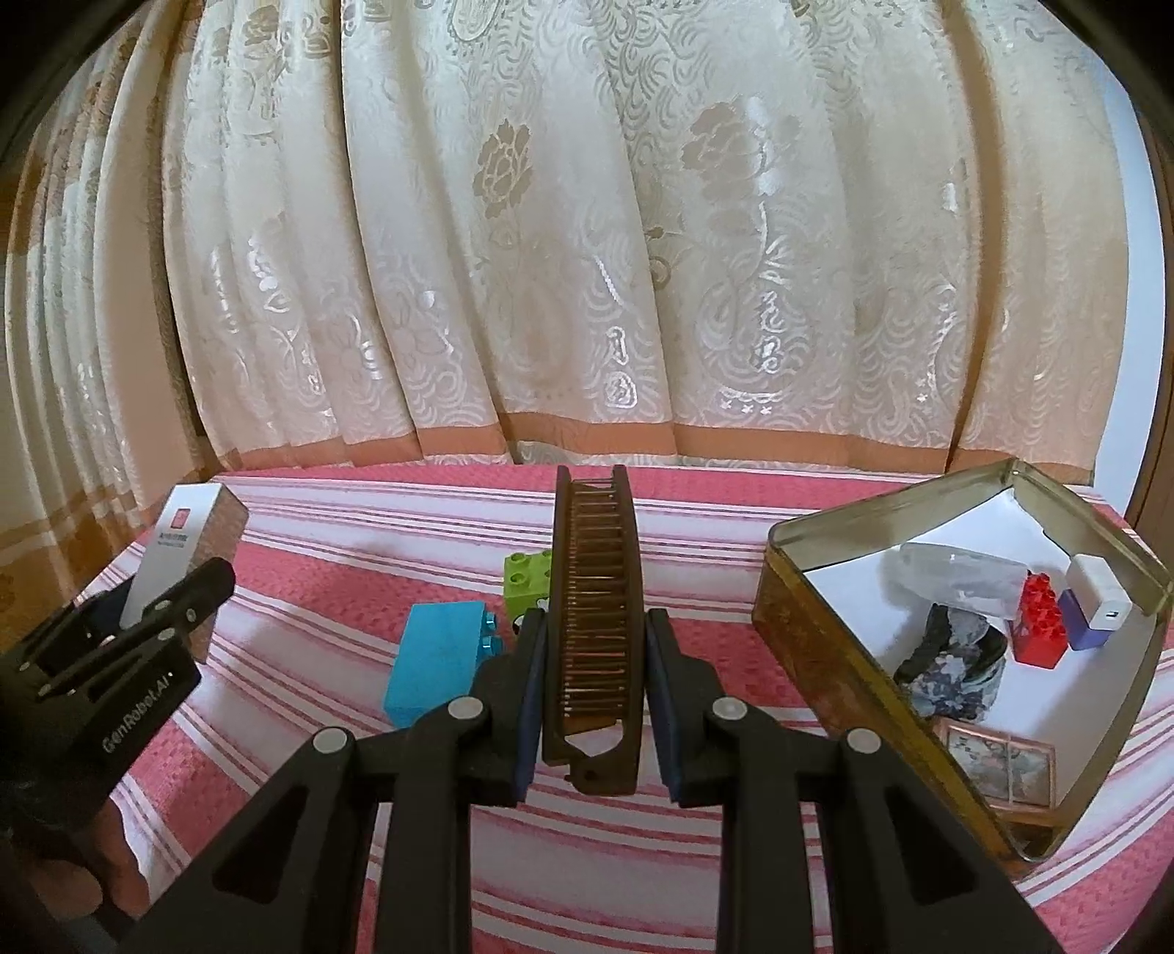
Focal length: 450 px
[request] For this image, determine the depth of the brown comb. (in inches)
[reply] 4.5 inches
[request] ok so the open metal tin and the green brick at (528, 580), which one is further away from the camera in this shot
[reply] the green brick
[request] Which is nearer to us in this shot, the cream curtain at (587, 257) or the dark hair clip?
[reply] the dark hair clip
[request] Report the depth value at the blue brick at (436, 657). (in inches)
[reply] 7.0 inches
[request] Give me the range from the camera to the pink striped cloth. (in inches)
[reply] 11.8 inches
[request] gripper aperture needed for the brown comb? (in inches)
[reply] 1.0 inches
